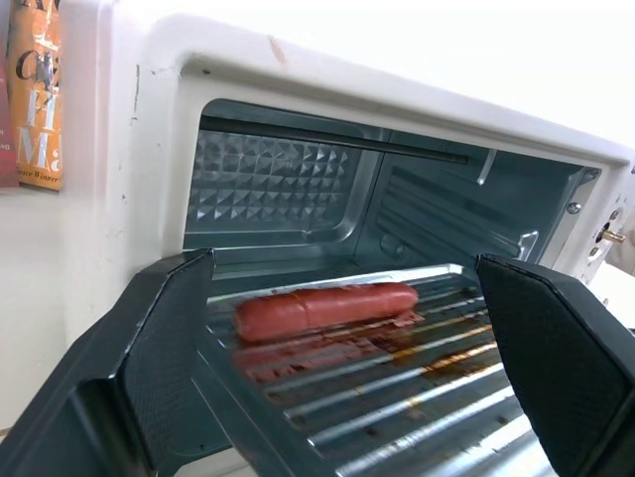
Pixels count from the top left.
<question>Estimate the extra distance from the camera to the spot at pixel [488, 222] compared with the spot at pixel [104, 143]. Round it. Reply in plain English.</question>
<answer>Just about 8 inches.</answer>
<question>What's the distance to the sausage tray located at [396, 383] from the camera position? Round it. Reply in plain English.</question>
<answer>It's about 7 inches away.</answer>
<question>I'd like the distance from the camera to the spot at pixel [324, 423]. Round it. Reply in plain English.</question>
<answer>5 inches, roughly.</answer>
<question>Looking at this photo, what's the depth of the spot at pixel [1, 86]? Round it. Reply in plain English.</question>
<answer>Around 15 inches.</answer>
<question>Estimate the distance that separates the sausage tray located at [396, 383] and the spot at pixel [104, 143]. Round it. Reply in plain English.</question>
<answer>It's about 6 inches.</answer>
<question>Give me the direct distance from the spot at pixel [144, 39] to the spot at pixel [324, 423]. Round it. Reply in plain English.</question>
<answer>It's about 5 inches.</answer>
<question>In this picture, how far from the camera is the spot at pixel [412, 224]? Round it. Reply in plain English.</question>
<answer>That's 15 inches.</answer>
